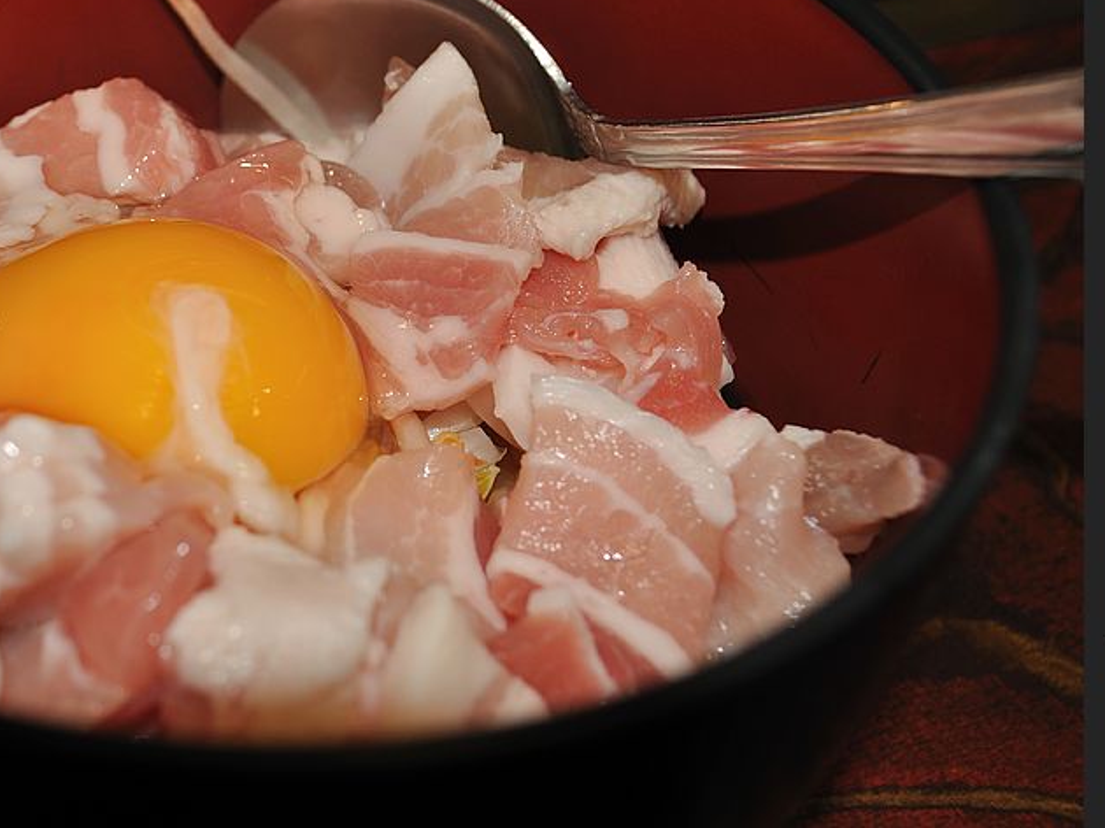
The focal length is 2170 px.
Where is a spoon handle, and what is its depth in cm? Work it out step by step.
Position in the image: (876, 134)
Endpoints: (588, 144), (1083, 127)
Apparent span = √((1083 - 588)² + (144 - 127)²) = 495 px
Physical span ≈ 4.8 cm
Depth = focal length × physical span / apparent span = 2170 × 4.8 / 495 = 21.0 cm
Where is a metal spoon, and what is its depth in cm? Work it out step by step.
Position in the image: (551, 116)
Endpoints: (242, 39), (1077, 158)
Apparent span = √((1077 - 242)² + (158 - 39)²) = 843 px
Physical span ≈ 9.7 cm
Depth = focal length × physical span / apparent span = 2170 × 9.7 / 843 = 25.0 cm
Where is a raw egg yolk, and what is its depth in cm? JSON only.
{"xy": [127, 342], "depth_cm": 21.9}
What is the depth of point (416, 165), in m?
0.25
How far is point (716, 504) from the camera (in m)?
0.21
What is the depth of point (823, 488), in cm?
21.8
